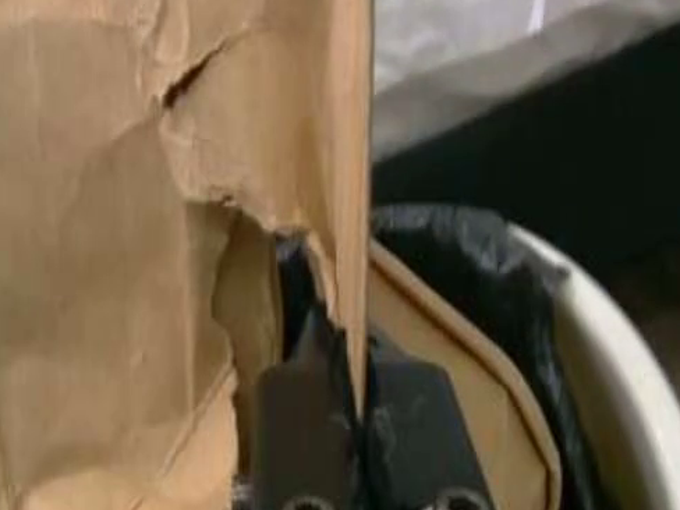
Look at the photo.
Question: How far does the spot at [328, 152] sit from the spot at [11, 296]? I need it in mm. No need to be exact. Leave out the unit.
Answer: 64

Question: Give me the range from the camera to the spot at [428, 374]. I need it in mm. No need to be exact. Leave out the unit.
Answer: 116

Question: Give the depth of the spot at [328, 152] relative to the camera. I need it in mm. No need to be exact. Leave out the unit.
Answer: 126

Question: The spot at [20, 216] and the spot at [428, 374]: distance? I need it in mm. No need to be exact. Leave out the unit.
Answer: 79

